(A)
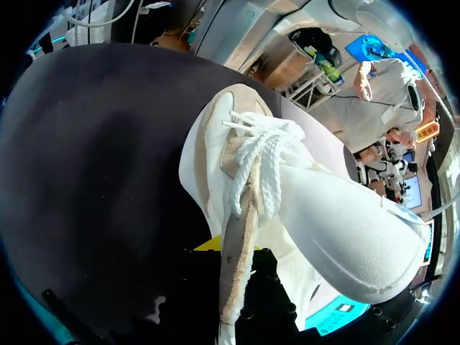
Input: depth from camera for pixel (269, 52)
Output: Looks like 62.6 inches.
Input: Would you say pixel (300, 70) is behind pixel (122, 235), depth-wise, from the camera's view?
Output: yes
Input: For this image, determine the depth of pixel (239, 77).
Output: Depth: 13.2 inches.
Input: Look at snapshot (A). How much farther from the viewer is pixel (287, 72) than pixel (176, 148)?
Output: Approximately 50.8 inches.
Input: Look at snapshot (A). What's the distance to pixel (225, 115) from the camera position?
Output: I'd say 4.5 inches.
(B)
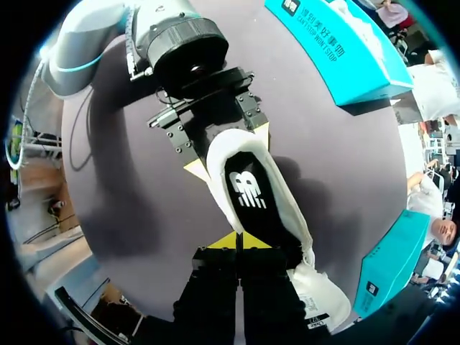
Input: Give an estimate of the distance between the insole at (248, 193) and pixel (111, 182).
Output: Roughly 9.6 inches.
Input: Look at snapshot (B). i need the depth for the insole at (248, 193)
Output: The depth is 7.3 inches.
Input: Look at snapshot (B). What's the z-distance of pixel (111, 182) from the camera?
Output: Looks like 7.9 inches.
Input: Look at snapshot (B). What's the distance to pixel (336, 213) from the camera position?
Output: I'd estimate 9.8 inches.
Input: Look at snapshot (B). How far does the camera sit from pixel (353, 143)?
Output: Maybe 9.7 inches.
